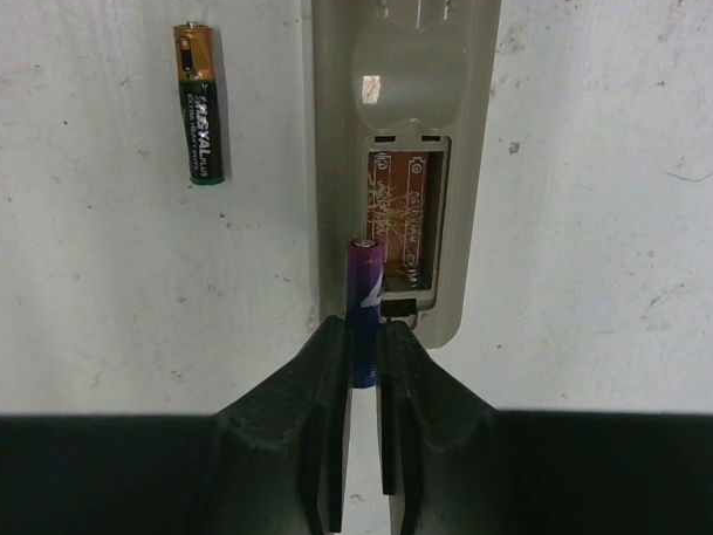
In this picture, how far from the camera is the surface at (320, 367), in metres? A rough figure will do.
0.10 meters
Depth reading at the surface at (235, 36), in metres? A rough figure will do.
0.14 meters
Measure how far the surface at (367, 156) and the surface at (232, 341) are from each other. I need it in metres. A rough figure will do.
0.09 meters
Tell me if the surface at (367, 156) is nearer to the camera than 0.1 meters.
No
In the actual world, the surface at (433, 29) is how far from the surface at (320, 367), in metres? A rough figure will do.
0.09 meters
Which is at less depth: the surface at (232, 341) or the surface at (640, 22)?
The surface at (640, 22)
